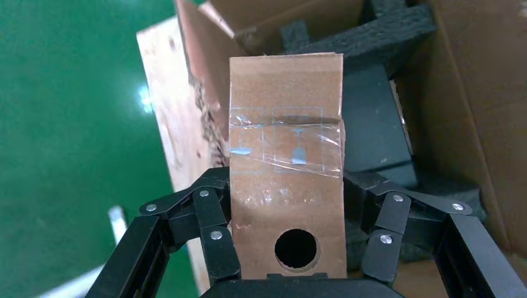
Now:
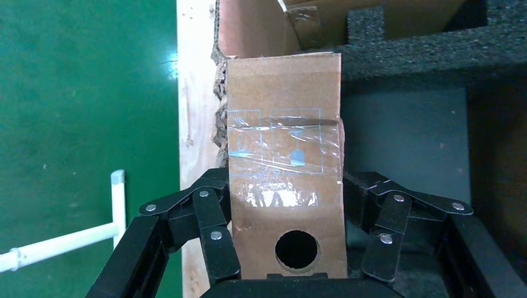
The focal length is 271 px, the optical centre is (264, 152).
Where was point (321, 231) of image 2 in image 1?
moved
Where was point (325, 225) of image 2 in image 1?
moved
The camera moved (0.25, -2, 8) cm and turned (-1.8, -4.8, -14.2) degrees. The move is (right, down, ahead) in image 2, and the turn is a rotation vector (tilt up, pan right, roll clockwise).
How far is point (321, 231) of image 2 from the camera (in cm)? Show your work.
Same point in image 1: it moved, so can't triangulate
Depth by eye ≈ 13.0 cm
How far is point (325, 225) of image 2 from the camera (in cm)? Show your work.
Same point in image 1: it moved, so can't triangulate
Depth by eye ≈ 12.9 cm
